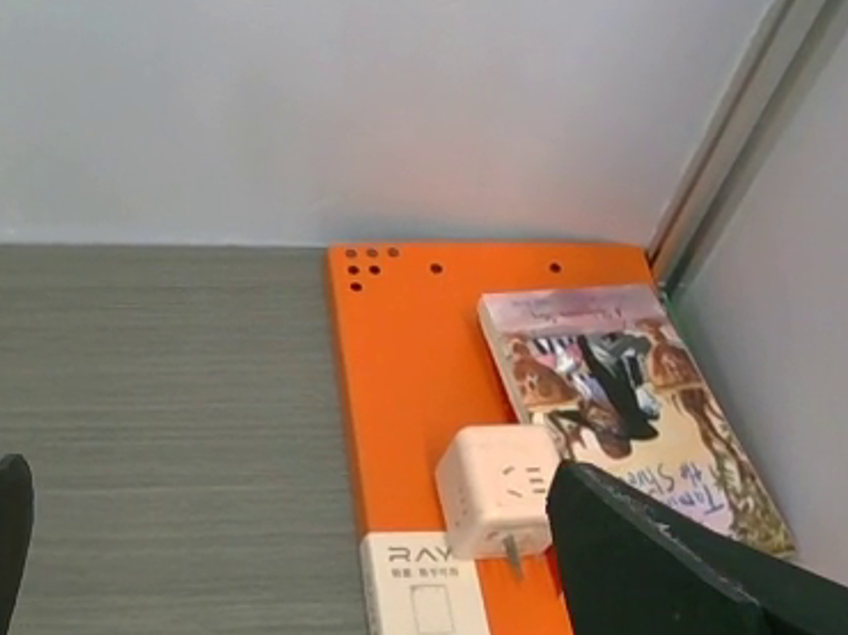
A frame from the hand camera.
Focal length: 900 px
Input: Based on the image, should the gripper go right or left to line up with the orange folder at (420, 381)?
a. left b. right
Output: b
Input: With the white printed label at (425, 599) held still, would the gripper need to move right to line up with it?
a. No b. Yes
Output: b
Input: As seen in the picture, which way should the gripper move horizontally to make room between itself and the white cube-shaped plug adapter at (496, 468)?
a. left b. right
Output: a
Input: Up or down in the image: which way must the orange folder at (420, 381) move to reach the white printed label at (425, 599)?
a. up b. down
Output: b
